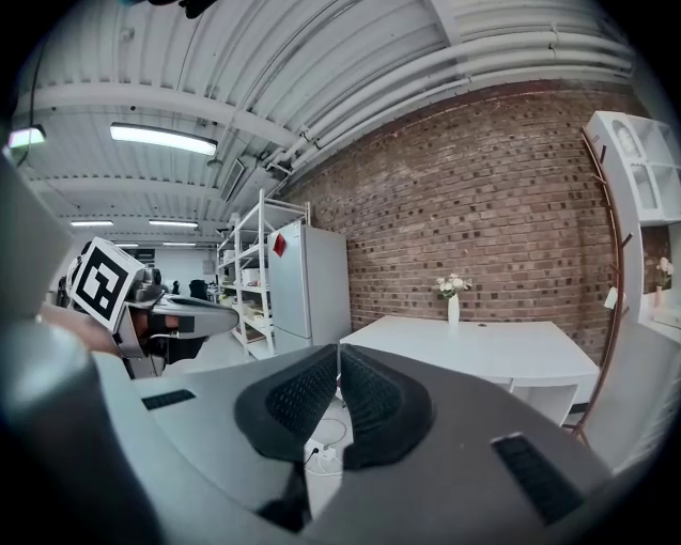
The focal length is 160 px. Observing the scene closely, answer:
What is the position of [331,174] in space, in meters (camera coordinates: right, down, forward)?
(-0.102, -1.147, 1.723)

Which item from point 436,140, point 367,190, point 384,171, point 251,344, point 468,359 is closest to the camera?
point 468,359

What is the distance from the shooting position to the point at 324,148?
59.26 inches

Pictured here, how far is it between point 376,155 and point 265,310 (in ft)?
5.993

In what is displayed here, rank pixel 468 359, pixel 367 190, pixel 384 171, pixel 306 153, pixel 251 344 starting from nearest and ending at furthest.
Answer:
pixel 468 359
pixel 384 171
pixel 367 190
pixel 306 153
pixel 251 344

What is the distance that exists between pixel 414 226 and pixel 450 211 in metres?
0.292

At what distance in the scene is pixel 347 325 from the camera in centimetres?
150.3

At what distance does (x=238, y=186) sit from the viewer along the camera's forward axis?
2.256m

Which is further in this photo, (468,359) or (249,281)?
(249,281)

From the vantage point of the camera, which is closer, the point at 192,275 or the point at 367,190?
the point at 367,190

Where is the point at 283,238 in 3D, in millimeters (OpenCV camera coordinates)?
(-451, -267, 1233)

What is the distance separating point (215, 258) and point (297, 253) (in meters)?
5.167

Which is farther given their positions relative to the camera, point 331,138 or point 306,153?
point 306,153

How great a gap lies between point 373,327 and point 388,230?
0.795m

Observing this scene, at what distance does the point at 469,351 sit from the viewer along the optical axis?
587mm

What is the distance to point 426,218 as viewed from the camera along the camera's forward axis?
110.1 centimetres

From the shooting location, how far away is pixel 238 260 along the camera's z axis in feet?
6.717

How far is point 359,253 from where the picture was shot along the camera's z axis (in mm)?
1516

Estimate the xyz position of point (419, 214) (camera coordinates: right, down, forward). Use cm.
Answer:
(60.8, -44.7, 113.0)

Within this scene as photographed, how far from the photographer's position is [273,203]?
161.3 centimetres

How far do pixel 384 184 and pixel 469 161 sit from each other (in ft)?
2.352

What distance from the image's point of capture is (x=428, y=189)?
1.068 metres

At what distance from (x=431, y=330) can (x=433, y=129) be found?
5.113 ft
